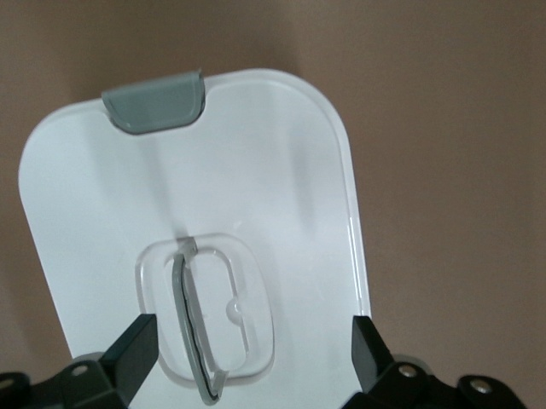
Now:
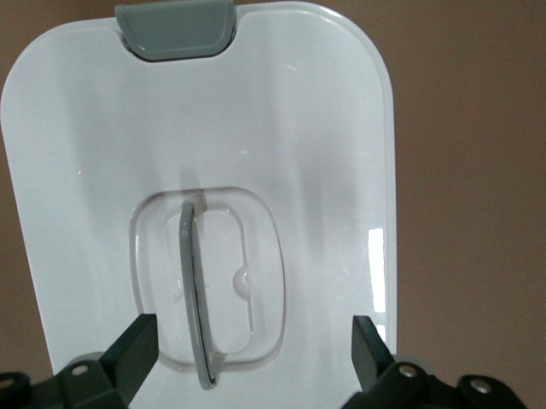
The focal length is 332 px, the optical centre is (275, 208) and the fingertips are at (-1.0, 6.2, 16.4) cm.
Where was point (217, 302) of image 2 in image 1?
[214, 329]
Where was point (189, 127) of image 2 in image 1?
[175, 186]
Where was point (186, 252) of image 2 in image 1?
[178, 288]
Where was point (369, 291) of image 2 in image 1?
[345, 313]
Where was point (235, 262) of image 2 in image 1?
[226, 294]
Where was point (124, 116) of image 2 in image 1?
[119, 181]
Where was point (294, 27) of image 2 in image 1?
[255, 94]
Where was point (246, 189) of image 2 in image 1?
[228, 234]
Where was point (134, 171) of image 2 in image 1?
[133, 225]
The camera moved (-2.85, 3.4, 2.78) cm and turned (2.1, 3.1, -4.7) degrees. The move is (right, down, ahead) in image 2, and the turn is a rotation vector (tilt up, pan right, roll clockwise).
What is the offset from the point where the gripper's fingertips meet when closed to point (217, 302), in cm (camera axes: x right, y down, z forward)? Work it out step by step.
Same point in image 1: (214, 329)
Lens distortion: small
Without the rotation = (214, 329) rotated by (-2.1, -3.1, 4.7) degrees = (184, 338)
Disparity in y = 338 − 302 = 36 px
Pixels from centre = 338 − 208 = 130 px
Depth = (focal length × move down − pixels from centre × move ahead) / disparity = (332 × 3.4 − 130 × 2.78) / 36 = (1128.8 − 361.4) / 36 = 767.4 / 36 = 21.3 cm
Right of the camera = (x − centre x) × depth / focal length = (217 − 275) × 21.3 / 332 = -3.7 cm
Down from the camera = (y − centre y) × depth / focal length = (302 − 208) × 21.3 / 332 = 6.0 cm
Offset = (right, down, depth) − fingertips = (-3.7, 6.0, 21.3) − (-1.0, 6.2, 16.4) = (-2.7, -0.2, 4.9) cm
Is that point where the fingertips would close? no
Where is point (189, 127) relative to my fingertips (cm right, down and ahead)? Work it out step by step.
Same point in image 1: (175, 186)
Lens distortion: small
Without the rotation = (175, 186) rotated by (-2.1, -3.1, 4.7) degrees = (157, 189)
Disparity in y = 189 − 127 = 62 px
Pixels from centre = 189 − 208 = -19 px
Depth = (focal length × move down − pixels from centre × move ahead) / disparity = (332 × 3.4 − (-19) × 2.78) / 62 = (1128.8 − (-52.82)) / 62 = 1181.62 / 62 = 19.1 cm
Right of the camera = (x − centre x) × depth / focal length = (189 − 275) × 19.1 / 332 = -4.9 cm
Down from the camera = (y − centre y) × depth / focal length = (127 − 208) × 19.1 / 332 = -4.7 cm
Offset = (right, down, depth) − fingertips = (-4.9, -4.7, 19.1) − (-1.0, 6.2, 16.4) = (-3.9, -10.9, 2.7) cm
Is that point where the fingertips would close? no
